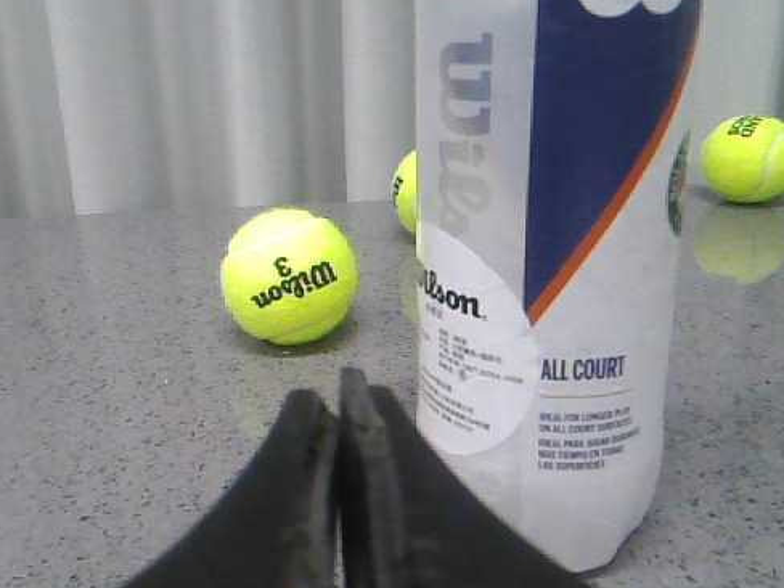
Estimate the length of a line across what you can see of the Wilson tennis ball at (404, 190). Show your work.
True size: about 4.8 cm
Edge pixels: (403, 225), (405, 156)
Size in the image = sqrt((405 - 403)^2 + (225 - 156)^2) = 69 px
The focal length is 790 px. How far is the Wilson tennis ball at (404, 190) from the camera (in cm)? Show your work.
Depth = focal length * true size / size in the image = 790 * 4.8 / 69 = 55.0 cm
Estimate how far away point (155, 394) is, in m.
0.353
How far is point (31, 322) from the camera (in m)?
0.443
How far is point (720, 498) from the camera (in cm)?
26.6
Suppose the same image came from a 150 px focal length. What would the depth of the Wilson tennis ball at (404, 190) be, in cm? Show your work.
Depth = focal length * true size / size in the image = 150 * 4.8 / 69 = 10.4 cm
